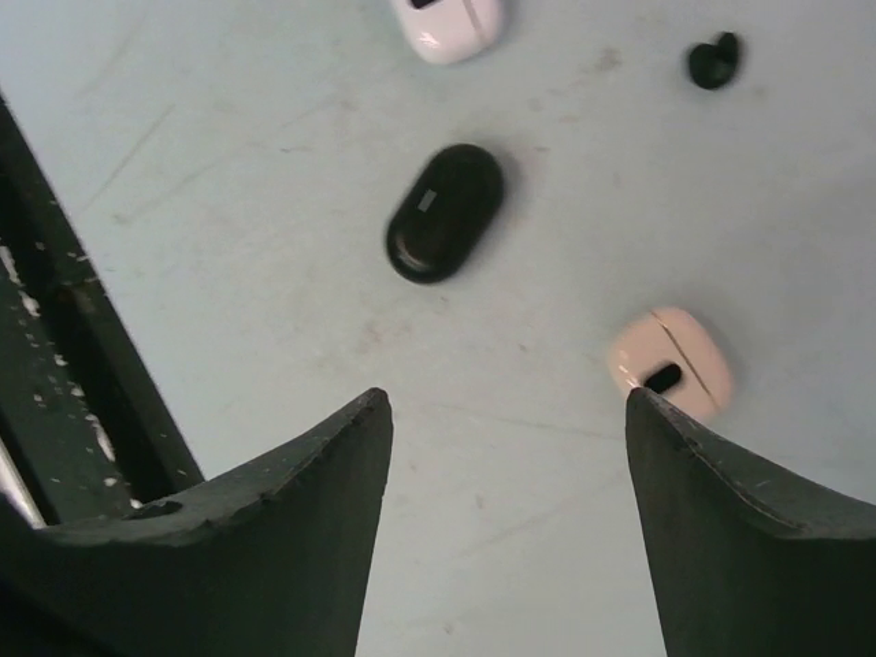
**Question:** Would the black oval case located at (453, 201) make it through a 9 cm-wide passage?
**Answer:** Yes.

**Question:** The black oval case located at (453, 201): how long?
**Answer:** Approx. 6.7 cm.

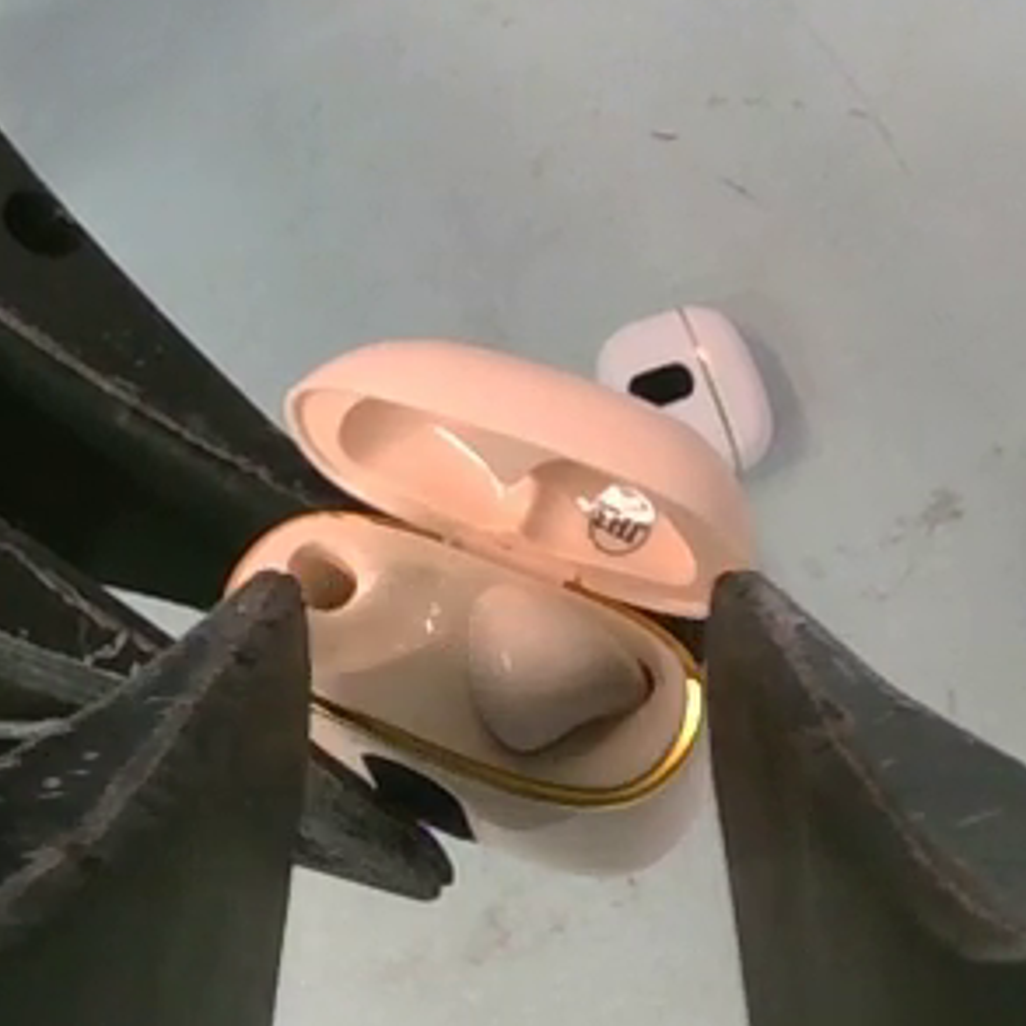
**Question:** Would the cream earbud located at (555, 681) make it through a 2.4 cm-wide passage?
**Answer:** Yes.

